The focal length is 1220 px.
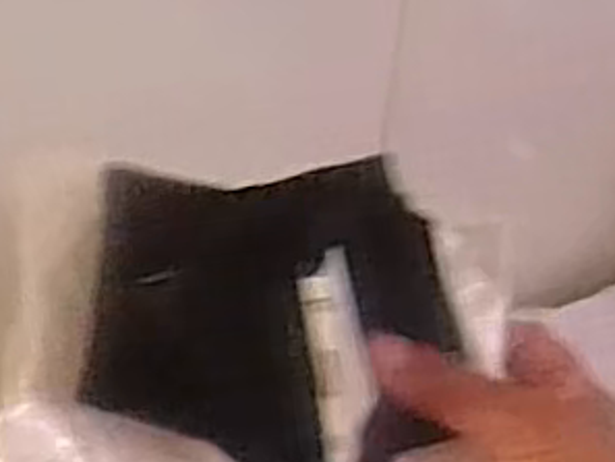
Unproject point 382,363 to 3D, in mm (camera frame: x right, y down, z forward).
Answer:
(22, 41, 384)

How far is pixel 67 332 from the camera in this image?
34.8 cm

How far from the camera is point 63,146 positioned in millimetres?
530

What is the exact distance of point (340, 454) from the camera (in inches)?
12.25

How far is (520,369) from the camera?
1.415 feet

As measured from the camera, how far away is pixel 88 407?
1.133 feet

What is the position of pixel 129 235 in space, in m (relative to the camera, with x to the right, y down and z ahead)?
(-0.052, 0.001, 0.356)

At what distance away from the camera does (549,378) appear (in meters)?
0.43

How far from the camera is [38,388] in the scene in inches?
13.34

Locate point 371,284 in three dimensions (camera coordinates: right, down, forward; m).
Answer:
(0.019, 0.017, 0.384)

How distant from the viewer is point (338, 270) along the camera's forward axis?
371 mm

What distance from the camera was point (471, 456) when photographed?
0.38 metres
